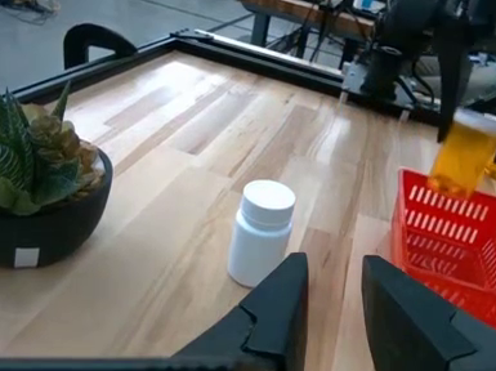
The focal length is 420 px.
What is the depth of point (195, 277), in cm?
29.9
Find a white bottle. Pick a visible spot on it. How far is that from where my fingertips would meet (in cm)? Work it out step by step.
Where the fingertips would meet: at (340, 278), depth ≈ 11.0 cm
White bottle: at (262, 232), depth ≈ 27.3 cm
Forward = object depth - fingertip depth = 27.3 - 11.0 = 16.3 cm
Right of the fingertips ≈ -3.6 cm
Down from the fingertips ≈ -0.1 cm
Total distance = √(forward² + right² + down²) = √(16.3² + (-3.6)² + (-0.1)²) = 16.7 cm
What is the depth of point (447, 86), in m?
0.325
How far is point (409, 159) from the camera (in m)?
0.566
